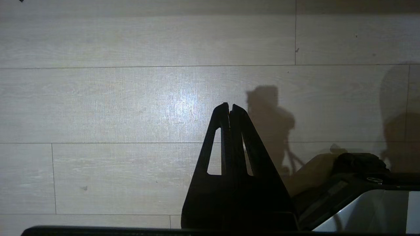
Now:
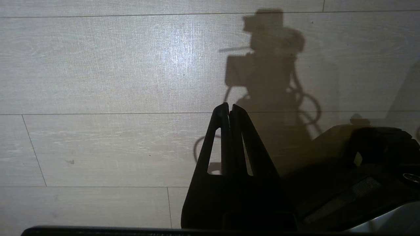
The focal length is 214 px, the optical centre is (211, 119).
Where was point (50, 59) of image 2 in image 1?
[85, 98]
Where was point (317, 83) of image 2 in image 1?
[298, 117]
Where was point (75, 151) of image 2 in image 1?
[90, 178]
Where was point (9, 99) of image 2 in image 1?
[44, 130]
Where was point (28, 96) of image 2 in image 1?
[60, 127]
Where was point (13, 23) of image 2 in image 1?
[65, 72]
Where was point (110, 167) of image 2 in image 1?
[119, 193]
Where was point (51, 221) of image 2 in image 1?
out of view
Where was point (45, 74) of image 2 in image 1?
[79, 109]
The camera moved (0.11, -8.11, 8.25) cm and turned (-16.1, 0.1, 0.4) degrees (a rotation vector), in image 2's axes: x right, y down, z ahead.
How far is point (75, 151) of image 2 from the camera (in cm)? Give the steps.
Match in image 1: (90, 178)
Lens distortion: small
Without the rotation = (90, 178) rotated by (16.1, -0.1, -0.4) degrees = (94, 117)
Disparity in y = 117 - 151 = -34 px
Pixels from centre = 117 - 119 = -2 px
Depth = (focal length · move down - pixels from centre · move ahead) / disparity = (214 · (-8.11) - (-2) · 8.25) / (-34) = (-1735.54 - (-16.5)) / (-34) = -1719.04 / (-34) = 50.6 cm
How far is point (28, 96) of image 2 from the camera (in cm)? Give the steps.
Match in image 1: (60, 127)
Lens distortion: small
Without the rotation = (60, 127) rotated by (16.1, -0.1, -0.4) degrees = (55, 67)
Disparity in y = 67 - 96 = -29 px
Pixels from centre = 67 - 119 = -52 px
Depth = (focal length · move down - pixels from centre · move ahead) / disparity = (214 · (-8.11) - (-52) · 8.25) / (-29) = (-1735.54 - (-429)) / (-29) = -1306.54 / (-29) = 45.1 cm
